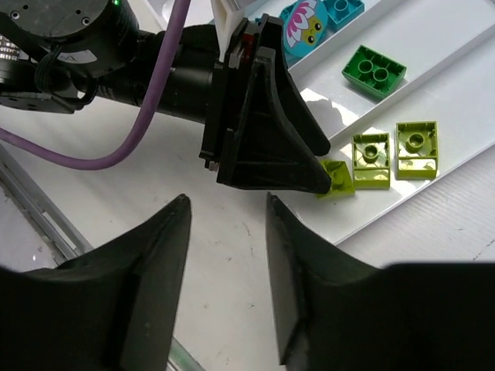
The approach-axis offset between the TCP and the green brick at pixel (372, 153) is 125 mm.
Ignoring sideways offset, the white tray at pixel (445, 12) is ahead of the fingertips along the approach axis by 236 mm.
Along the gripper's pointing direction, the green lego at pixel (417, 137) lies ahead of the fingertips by 128 mm.
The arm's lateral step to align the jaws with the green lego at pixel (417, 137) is 158 mm right.
